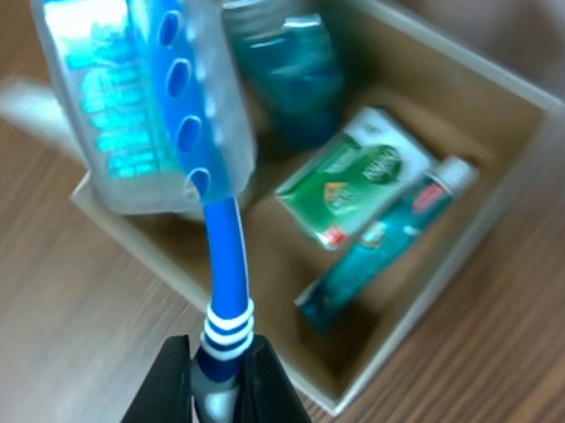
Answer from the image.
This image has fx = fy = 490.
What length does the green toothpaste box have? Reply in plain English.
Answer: The longest visible dimension of the green toothpaste box is 9.1 cm.
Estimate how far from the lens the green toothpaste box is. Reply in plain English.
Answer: The picture puts the green toothpaste box at a depth of 31.5 cm.
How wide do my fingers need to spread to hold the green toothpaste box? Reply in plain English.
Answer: The breadth of the green toothpaste box is about 5.5 cm.
